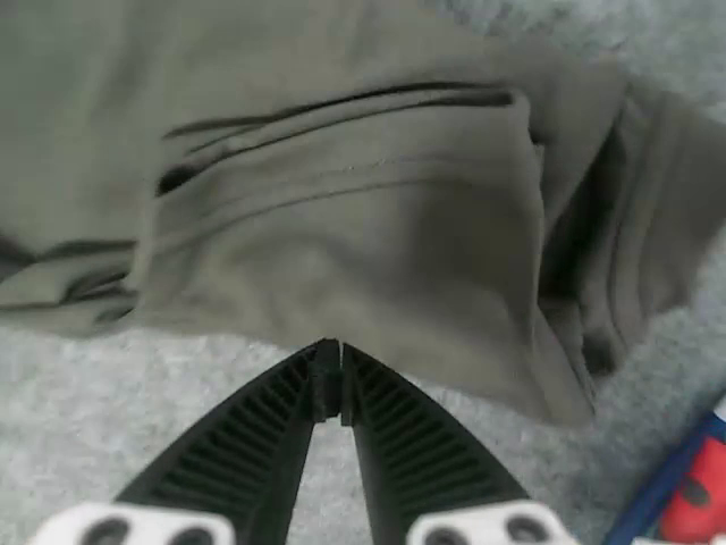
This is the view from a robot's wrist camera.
Operator: Pick the nearer of the point at (129, 397) and the point at (209, 172).
Robot: point at (209, 172)
Operator: In three-dimensional space, how far apart are the point at (693, 447) and the point at (209, 172), in cm? A rough figure will do. Just the number.
Robot: 19
Operator: Are the camera and the point at (666, 49) separated by more than 10 cm?
Robot: yep
Operator: Work out how much farther the point at (693, 447) lies from the camera than the point at (77, 99) does. Give it in cm. A rough figure will do. Just the number.
Robot: 3
Operator: Give me the direct distance from the point at (77, 99) to the point at (129, 397). Give it in cm. A rough figure will do. Just the number.
Robot: 11
Operator: Estimate how far the point at (102, 323) lies from the point at (692, 392) in the physical scene. Give it in cm. A rough figure will do. Just the number.
Robot: 21
Operator: Could you estimate how far the point at (102, 323) is from the camera, in cm? A rough figure will do. Just the number.
Robot: 18
